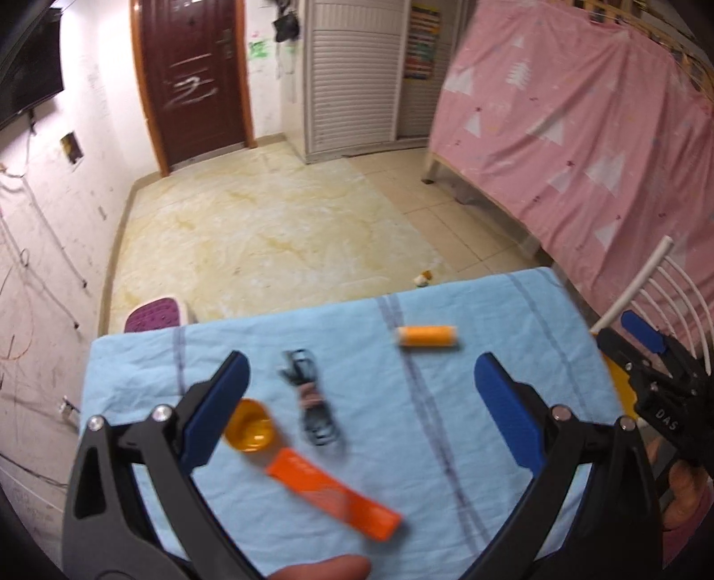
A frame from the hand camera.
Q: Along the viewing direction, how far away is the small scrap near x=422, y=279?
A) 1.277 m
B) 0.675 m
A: A
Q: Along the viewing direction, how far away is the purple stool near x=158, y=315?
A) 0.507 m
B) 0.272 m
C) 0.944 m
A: C
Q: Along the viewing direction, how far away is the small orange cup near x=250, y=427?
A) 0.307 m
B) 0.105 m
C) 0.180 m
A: C
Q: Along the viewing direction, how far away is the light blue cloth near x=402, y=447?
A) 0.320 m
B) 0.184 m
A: B
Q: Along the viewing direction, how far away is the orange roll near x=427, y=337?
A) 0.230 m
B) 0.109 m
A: A
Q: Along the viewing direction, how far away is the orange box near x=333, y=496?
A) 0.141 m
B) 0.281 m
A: A
